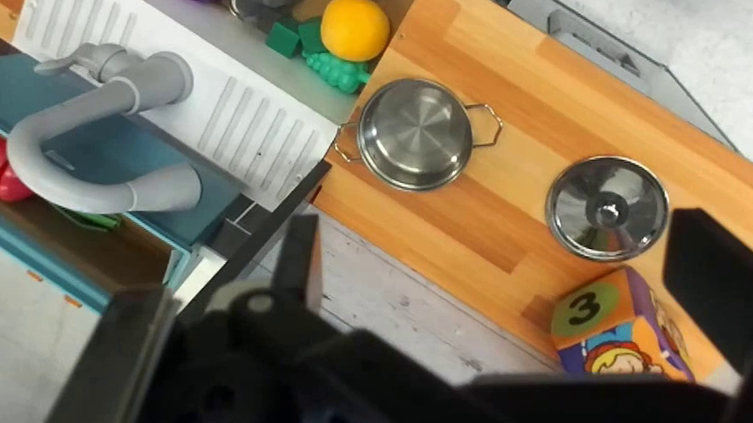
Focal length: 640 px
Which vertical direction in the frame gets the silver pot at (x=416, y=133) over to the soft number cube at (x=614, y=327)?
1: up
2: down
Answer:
2
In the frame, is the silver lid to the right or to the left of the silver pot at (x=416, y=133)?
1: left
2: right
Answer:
2
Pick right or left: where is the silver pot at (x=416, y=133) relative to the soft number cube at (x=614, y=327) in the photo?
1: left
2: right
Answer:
1
